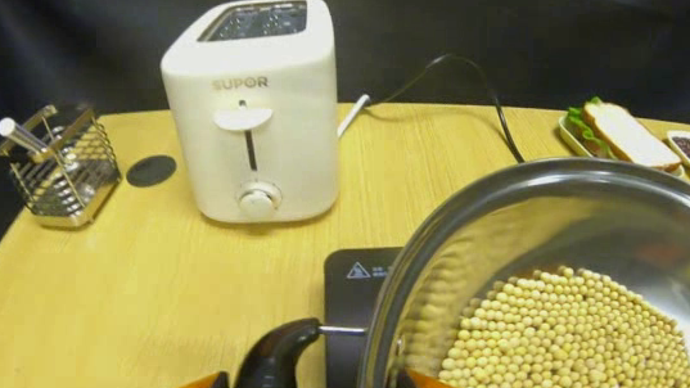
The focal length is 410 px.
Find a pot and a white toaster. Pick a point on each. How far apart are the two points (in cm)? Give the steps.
Pot: pixel (599, 216), depth ≈ 20.0 cm
White toaster: pixel (251, 58), depth ≈ 24.5 cm
Offset across the image ≈ 23.7 cm
Depth offset = 24.5 - 20.0 = 4.5 cm
Straight-line distance = √(offset across the image² + depth offset²) = √(23.7² + 4.5²) = 24.1 cm
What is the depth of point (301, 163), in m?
0.304
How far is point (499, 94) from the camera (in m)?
0.573
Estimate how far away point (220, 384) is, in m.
0.127
